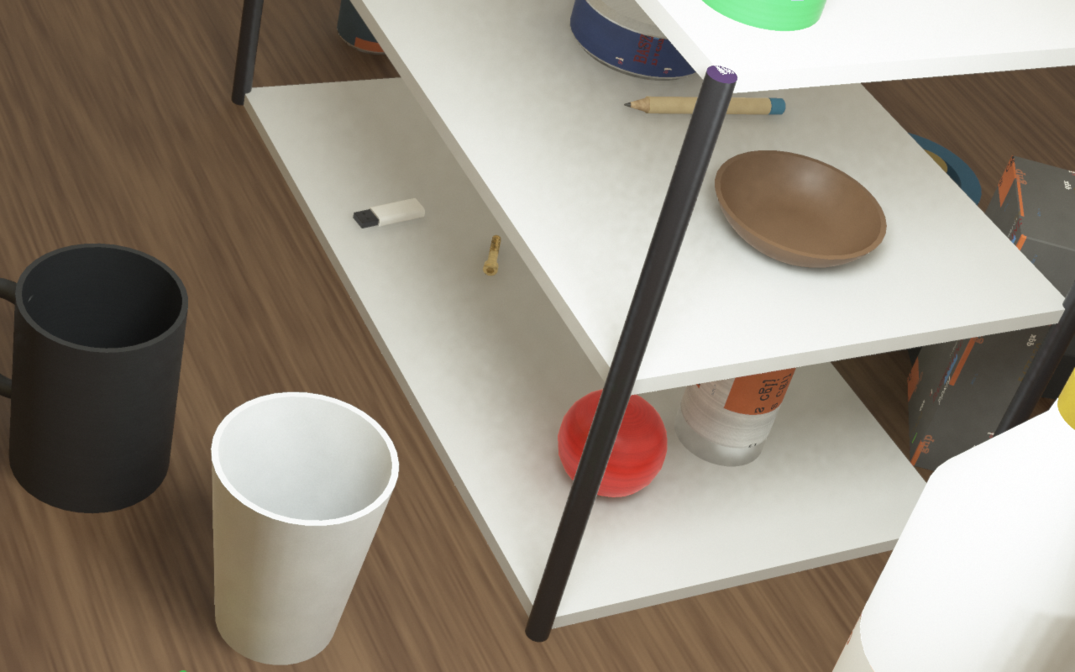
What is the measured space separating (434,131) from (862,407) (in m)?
0.353

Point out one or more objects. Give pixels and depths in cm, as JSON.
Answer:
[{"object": "bowl", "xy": [799, 208], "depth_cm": 94.5}, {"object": "USB stick", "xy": [390, 213], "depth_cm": 113.9}]

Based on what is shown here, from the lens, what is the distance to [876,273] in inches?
36.31

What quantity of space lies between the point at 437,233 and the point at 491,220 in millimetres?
42

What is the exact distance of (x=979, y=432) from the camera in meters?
1.064

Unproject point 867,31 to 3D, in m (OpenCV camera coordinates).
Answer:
(0.140, -0.130, 0.761)

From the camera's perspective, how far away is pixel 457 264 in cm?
112.6

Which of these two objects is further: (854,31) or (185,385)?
(185,385)

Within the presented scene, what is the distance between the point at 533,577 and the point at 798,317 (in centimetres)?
19.7

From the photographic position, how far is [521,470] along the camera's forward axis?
997mm

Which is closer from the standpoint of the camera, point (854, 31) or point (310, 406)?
point (854, 31)

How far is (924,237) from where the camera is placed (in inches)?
37.70

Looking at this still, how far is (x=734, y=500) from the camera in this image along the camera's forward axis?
1016 mm

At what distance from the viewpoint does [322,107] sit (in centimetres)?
122.5

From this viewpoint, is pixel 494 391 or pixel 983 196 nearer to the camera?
pixel 494 391

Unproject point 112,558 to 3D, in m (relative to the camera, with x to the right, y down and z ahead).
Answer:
(-0.214, 0.112, 0.899)

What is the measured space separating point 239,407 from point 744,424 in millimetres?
314

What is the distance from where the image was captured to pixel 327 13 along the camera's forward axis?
4.391ft
